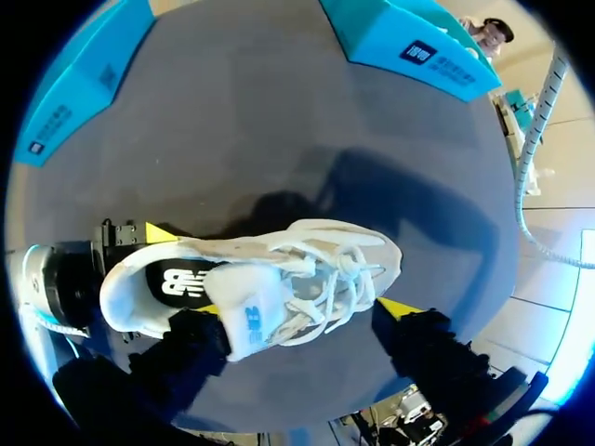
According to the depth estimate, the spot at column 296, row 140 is 22cm from the camera.
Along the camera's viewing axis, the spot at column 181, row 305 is 15cm out.
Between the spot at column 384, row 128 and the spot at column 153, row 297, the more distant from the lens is the spot at column 384, row 128.
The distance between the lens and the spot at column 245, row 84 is 20cm.
